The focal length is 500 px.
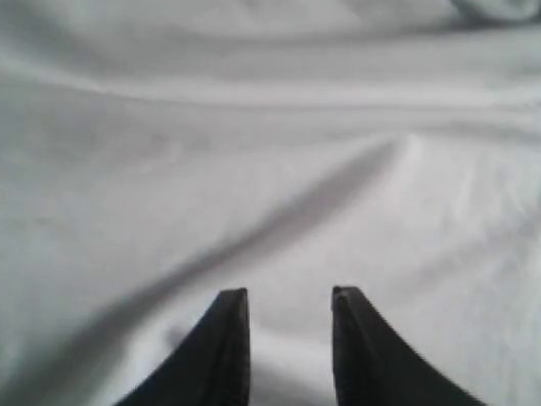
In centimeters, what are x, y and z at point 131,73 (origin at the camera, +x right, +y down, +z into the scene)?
(-3.7, -3.5, 13.7)

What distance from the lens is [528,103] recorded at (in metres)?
0.232

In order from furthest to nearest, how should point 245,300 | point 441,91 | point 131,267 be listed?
point 441,91 → point 131,267 → point 245,300

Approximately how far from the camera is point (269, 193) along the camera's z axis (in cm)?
16.3

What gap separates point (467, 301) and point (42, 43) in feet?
0.628

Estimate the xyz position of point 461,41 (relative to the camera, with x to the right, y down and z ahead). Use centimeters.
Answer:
(7.8, -6.6, 20.4)

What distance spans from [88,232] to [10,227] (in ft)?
0.059

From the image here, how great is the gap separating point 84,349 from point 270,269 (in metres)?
0.060

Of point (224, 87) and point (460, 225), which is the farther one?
point (460, 225)

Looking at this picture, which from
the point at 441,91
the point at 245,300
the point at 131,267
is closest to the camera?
the point at 245,300

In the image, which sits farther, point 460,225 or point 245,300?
point 460,225

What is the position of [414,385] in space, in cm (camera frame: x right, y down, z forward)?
(2.2, 2.7, 7.6)

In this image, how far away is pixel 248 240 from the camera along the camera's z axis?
0.528 ft

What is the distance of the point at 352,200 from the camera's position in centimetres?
18.1

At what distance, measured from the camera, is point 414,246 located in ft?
0.657

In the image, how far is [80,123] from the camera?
0.431 feet

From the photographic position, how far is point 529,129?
0.768ft

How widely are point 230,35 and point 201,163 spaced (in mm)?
39

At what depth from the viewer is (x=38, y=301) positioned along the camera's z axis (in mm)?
130

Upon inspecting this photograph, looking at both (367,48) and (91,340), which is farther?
(367,48)

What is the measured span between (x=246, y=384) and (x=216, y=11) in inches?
4.05

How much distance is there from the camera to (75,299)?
135mm

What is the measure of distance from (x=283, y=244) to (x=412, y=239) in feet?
0.199
